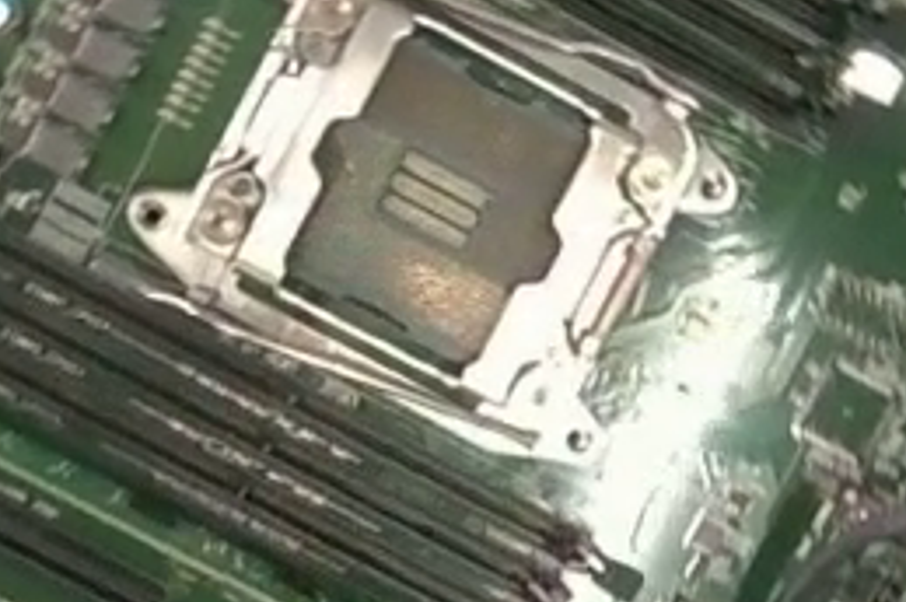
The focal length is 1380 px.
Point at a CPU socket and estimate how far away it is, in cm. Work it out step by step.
Position in the image: (432, 204)
Opposite edges: (241, 100), (632, 296)
Span in pixels = √((632 − 241)² + (296 − 100)²) = 437 px
Physical span ≈ 8.5 cm
Depth = focal length × physical span ÷ span in pixels = 1380 × 8.5 ÷ 437 = 26.8 cm
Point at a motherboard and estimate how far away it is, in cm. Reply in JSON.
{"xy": [292, 169], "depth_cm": 26.3}
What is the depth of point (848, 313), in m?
0.28
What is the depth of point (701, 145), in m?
0.27
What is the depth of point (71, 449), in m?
0.27
